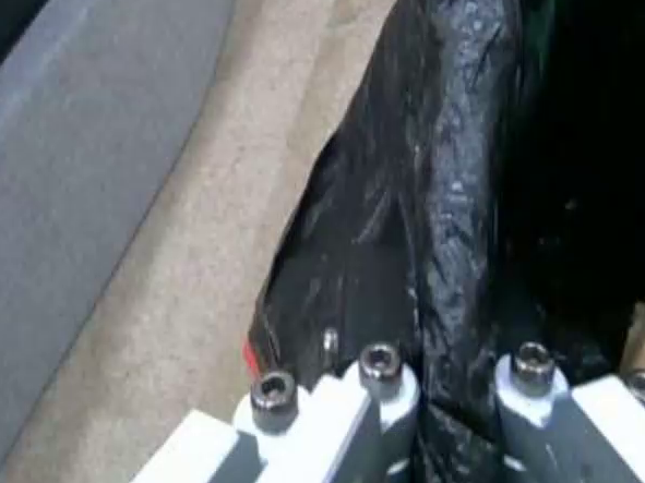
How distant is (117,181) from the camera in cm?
54.5

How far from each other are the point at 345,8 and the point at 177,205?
0.30 metres

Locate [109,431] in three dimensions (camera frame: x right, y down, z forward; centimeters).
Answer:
(-18.1, 12.2, 47.4)

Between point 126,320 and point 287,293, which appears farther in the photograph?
point 126,320

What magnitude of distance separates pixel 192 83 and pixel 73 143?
0.588 ft

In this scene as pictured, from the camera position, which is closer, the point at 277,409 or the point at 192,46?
the point at 277,409

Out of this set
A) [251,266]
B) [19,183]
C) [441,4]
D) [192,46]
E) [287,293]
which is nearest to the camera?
[441,4]

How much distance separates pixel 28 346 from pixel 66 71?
0.18m

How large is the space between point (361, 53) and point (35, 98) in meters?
0.36

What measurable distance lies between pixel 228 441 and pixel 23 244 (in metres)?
0.44

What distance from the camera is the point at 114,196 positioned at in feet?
1.78

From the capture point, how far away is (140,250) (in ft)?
1.88

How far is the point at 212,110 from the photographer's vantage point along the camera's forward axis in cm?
66.0

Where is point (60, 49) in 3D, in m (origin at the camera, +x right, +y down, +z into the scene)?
(-0.220, -0.122, 0.468)

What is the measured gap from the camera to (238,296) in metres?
0.51

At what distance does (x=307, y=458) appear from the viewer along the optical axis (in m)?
0.08

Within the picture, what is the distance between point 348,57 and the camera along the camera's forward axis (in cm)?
65.1

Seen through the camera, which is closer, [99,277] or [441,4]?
[441,4]

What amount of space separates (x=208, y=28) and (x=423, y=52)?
1.993 feet

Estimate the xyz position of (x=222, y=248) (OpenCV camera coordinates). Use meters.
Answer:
(-0.099, 0.005, 0.546)

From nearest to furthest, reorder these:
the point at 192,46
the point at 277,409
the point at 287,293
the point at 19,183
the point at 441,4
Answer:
the point at 277,409
the point at 441,4
the point at 287,293
the point at 19,183
the point at 192,46

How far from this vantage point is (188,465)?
0.08 meters

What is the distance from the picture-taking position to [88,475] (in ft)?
1.50
